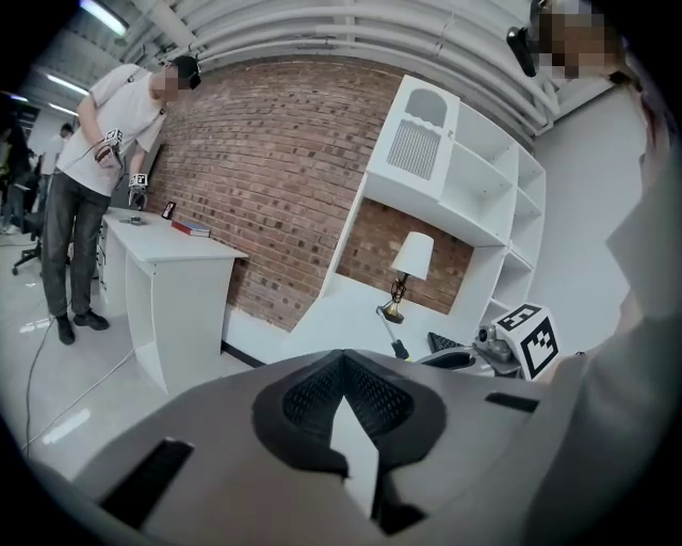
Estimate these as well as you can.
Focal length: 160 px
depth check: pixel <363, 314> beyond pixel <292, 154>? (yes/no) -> No.
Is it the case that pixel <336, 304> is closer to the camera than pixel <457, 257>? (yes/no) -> Yes.
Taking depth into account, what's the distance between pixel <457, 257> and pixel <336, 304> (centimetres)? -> 78.9 cm.
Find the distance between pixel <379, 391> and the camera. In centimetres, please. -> 7.0 cm.
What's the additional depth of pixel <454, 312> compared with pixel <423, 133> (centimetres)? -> 27.3 cm.
